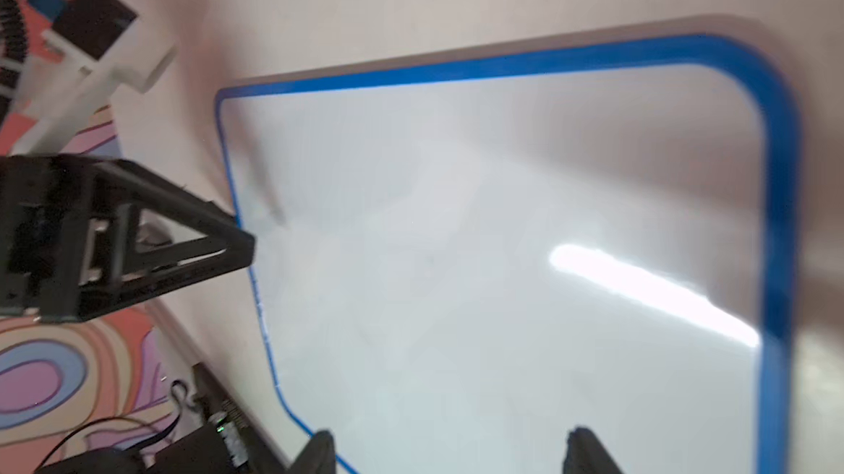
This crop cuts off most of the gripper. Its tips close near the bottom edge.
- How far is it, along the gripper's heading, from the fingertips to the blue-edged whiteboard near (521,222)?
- About 7.1 centimeters.
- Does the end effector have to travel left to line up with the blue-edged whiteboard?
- No.
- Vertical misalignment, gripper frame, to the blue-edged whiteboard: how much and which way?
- Up by 0.7 centimeters.
